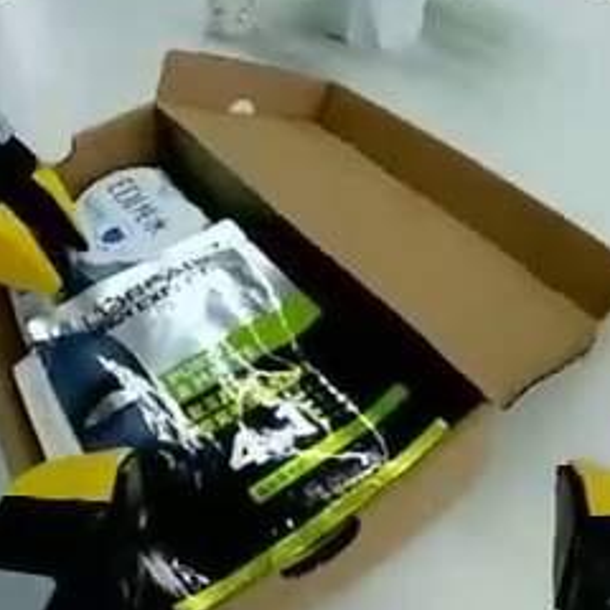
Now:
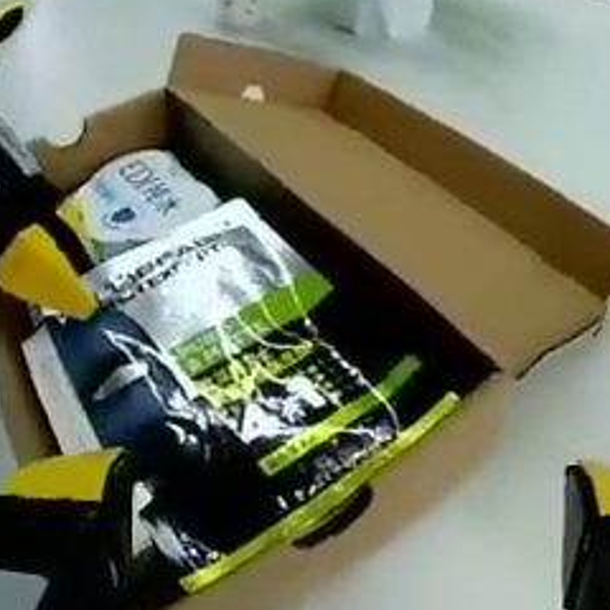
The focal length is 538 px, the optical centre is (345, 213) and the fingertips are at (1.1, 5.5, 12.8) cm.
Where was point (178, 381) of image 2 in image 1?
[168, 408]
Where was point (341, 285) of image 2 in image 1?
[329, 311]
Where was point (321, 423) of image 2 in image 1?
[311, 449]
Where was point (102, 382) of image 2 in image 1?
[94, 407]
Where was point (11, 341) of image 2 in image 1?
[4, 367]
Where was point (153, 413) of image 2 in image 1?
[145, 438]
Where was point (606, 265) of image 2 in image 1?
[597, 282]
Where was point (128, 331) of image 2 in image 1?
[118, 357]
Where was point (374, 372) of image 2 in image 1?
[363, 399]
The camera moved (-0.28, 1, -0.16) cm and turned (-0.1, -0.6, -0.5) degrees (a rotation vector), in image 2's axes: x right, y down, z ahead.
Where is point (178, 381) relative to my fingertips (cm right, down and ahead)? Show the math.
Same point in image 1: (168, 408)
Lens distortion: too large to triangulate
Estimated depth: about 19.4 cm
Right of the camera: about -6.5 cm
Down from the camera: about 6.5 cm
Offset = (right, down, depth) - fingertips = (-6.5, 6.5, 19.4) - (1.1, 5.5, 12.8) = (-7.6, 1.0, 6.6) cm
Is that point where the fingertips would close? no
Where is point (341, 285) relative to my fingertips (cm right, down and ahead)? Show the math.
Same point in image 1: (329, 311)
Lens distortion: small
Without the rotation = (329, 311) rotated by (0.1, 0.6, 0.5) degrees = (334, 310)
Disparity in y = 310 - 285 = 25 px
Pixels from centre = 310 - 213 = 97 px
Depth = (focal length * move down - pixels from centre * move ahead) / disparity = (538 * 1 - 97 * (-0.16)) / 25 = (538 - (-15.52)) / 25 = 553.52 / 25 = 22.1 cm
Right of the camera = (x - centre x) * depth / focal length = (341 - 345) * 22.1 / 538 = -0.2 cm
Down from the camera = (y - centre y) * depth / focal length = (285 - 213) * 22.1 / 538 = 3.0 cm
Offset = (right, down, depth) - fingertips = (-0.2, 3.0, 22.1) - (1.1, 5.5, 12.8) = (-1.3, -2.5, 9.3) cm
Is that point where the fingertips would close? no
